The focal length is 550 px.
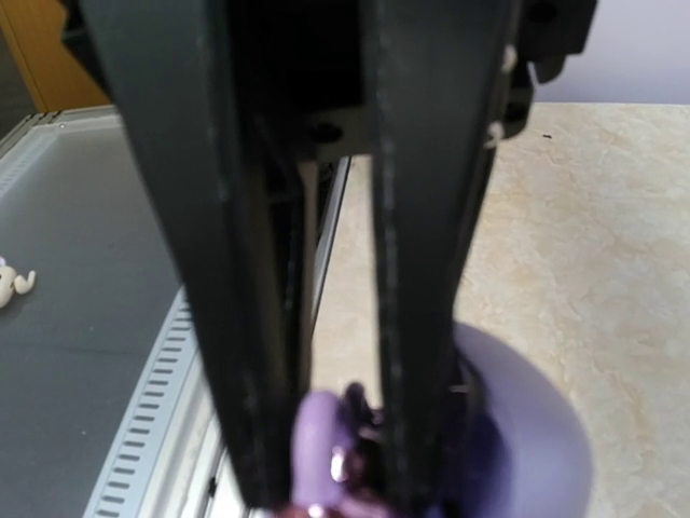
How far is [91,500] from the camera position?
33.8 cm

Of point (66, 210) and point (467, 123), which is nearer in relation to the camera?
point (467, 123)

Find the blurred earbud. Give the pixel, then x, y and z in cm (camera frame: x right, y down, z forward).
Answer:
(320, 442), at (-0.3, 2.8, 8.2)

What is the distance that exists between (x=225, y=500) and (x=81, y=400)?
155mm

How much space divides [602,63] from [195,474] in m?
0.679

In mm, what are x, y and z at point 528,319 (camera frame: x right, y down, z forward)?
(146, 47, 410)

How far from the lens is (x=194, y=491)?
1.108ft

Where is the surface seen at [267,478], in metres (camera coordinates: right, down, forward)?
(-0.009, 0.029, 0.069)

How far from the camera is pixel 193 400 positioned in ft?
1.287

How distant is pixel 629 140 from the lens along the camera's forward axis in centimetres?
58.0

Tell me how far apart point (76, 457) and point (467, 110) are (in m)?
0.401

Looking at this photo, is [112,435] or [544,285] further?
[544,285]

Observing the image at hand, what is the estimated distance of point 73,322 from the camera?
1.544 feet

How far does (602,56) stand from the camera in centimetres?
65.9

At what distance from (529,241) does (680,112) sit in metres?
0.342

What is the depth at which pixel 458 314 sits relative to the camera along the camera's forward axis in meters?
0.425

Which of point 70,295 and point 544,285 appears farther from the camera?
point 70,295

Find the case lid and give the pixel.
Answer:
(534, 437)

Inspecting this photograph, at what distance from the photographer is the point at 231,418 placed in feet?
0.215
